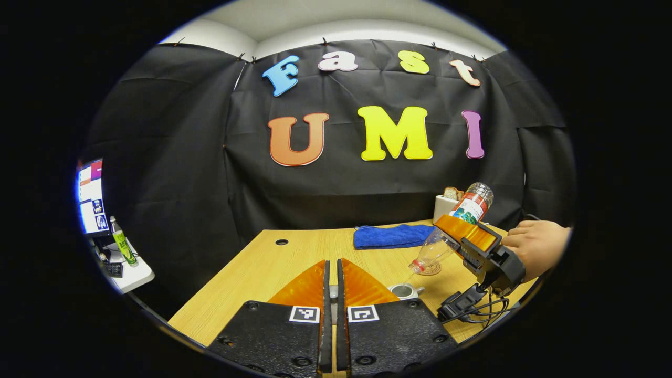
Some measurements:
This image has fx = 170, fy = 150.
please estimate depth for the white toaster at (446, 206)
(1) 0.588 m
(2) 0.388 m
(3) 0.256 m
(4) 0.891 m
(1) 0.588 m
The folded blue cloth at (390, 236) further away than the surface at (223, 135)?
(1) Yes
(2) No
(2) No
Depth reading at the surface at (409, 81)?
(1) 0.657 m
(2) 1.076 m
(1) 0.657 m
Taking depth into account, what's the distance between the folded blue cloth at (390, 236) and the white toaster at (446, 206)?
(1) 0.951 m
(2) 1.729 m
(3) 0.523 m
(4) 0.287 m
(4) 0.287 m
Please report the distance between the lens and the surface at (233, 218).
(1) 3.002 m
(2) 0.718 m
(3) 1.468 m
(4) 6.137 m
(2) 0.718 m
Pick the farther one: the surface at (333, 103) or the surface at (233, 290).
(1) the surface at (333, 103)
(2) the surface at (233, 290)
(1) the surface at (333, 103)
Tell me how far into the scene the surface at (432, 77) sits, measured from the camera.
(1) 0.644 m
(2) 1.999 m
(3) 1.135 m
(1) 0.644 m
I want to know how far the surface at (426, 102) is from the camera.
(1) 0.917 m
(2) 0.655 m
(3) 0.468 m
(2) 0.655 m
